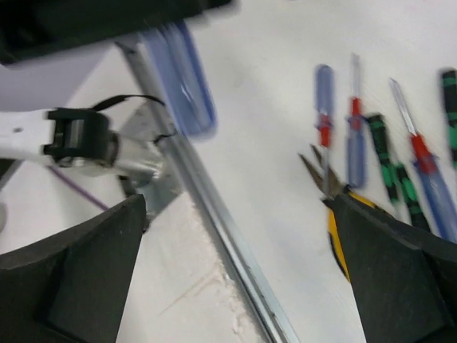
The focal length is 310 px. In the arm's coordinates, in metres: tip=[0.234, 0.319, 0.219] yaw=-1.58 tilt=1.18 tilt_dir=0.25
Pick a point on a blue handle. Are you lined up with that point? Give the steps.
Blue handle: pixel (180, 80)
Going straight down, the gripper lands at: (354, 222)
Offset right in the image ~ -0.002 m
Offset up in the image ~ 0.047 m
Image right, in the arm's axes = (cos(yaw), sin(yaw)) = (cos(-1.58), sin(-1.58)) = (-0.009, -1.000)
Image up, in the arm's axes = (-sin(yaw), cos(yaw)) = (1.000, -0.009)
Move = offset right * image right + offset up * image up = -0.002 * (-0.009, -1.000) + 0.047 * (1.000, -0.009) = (0.047, 0.002) m
Goal = tip + move = (0.234, 0.319) + (0.047, 0.002) = (0.281, 0.321) m
Distance to move = sqrt(0.047**2 + 0.002**2) = 0.047 m
Lined up (within 0.02 m)? 0.047 >= 0.02, so no
